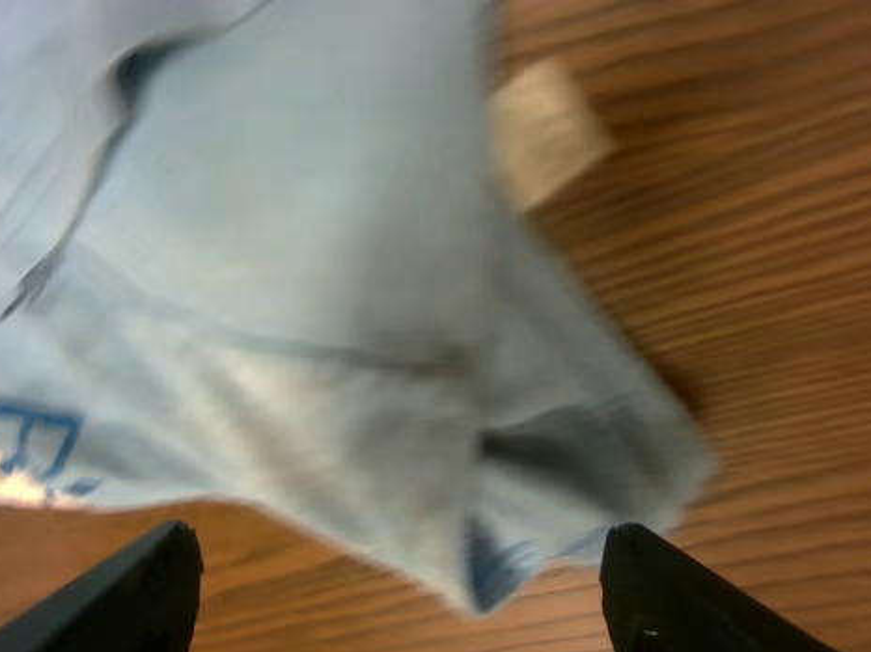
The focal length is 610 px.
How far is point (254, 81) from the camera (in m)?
0.148
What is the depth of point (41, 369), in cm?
19.3
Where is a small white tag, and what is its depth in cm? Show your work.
Location: (551, 140)
Opposite edges: (505, 84), (569, 180)
Apparent size = sqrt((569 - 505)^2 + (180 - 84)^2) = 115 px
Real size: about 2.7 cm
Distance = focal length * real size / apparent size = 610 * 2.7 / 115 = 14.3 cm
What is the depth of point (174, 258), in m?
0.171
